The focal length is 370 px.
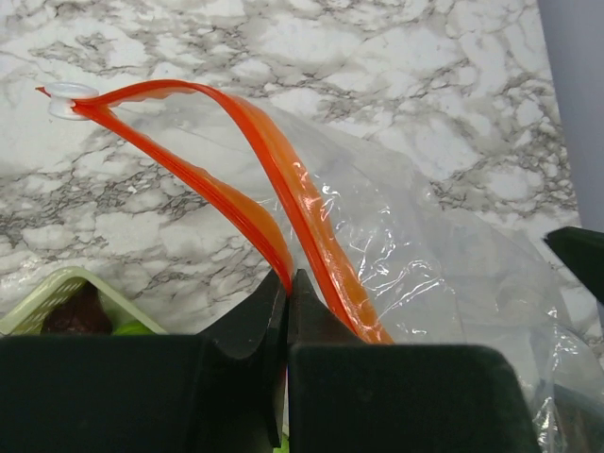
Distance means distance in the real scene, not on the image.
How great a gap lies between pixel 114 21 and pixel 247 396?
43.1 centimetres

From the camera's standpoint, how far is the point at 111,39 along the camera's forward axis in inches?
14.31

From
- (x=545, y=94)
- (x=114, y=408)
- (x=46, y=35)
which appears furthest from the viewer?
(x=545, y=94)

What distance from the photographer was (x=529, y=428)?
0.029m

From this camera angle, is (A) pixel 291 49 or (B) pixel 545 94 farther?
(B) pixel 545 94

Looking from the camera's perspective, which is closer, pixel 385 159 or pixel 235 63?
pixel 235 63

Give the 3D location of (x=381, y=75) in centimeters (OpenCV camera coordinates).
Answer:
(9.9, -20.1, 47.4)

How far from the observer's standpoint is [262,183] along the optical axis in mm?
406

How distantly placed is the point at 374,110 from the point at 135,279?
340mm

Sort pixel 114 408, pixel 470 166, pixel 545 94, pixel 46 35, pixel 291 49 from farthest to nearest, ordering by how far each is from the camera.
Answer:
pixel 545 94 → pixel 470 166 → pixel 291 49 → pixel 46 35 → pixel 114 408

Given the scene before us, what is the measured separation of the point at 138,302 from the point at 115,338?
1.180 ft

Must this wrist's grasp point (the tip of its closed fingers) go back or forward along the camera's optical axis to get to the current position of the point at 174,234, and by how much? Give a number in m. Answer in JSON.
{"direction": "forward", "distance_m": 0.224}

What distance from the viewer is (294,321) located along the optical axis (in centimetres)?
8.9

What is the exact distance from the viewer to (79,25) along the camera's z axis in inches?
13.93

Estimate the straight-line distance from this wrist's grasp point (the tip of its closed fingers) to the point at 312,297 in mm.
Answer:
44

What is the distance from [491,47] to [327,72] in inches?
11.07

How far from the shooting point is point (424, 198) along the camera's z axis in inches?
19.01

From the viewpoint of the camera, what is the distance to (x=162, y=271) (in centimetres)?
36.7

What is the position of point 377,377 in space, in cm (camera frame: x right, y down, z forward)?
(0.6, 1.2, 3.1)

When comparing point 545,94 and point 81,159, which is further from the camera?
point 545,94

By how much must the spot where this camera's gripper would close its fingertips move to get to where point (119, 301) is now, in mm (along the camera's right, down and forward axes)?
(-133, 35, 128)

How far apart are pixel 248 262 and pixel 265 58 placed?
0.233 m

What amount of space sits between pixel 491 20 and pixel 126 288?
617 mm

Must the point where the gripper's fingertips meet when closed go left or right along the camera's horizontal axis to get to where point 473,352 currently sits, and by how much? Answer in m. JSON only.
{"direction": "right", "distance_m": 0.022}

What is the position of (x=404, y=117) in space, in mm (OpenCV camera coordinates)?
(131, -149, 482)

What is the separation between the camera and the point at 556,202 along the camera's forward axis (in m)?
0.575

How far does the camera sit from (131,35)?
37.0 centimetres
